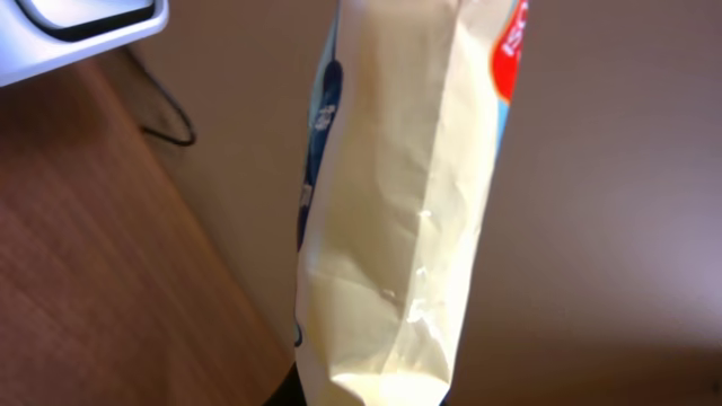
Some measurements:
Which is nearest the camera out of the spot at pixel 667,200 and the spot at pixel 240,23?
spot at pixel 240,23
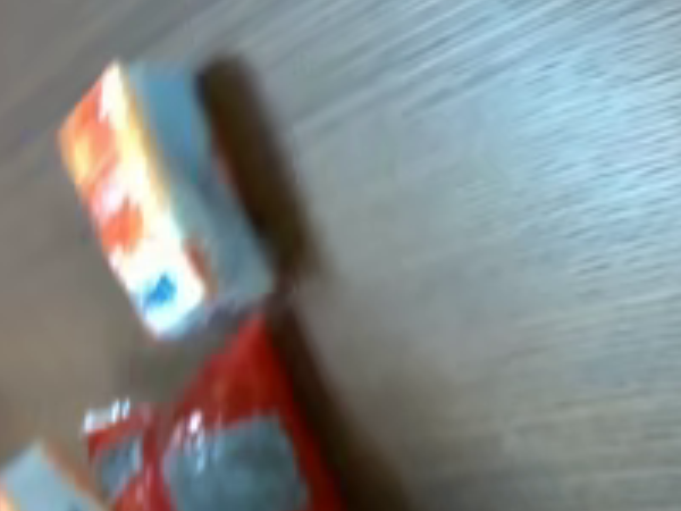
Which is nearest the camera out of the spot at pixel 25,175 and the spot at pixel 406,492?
spot at pixel 406,492
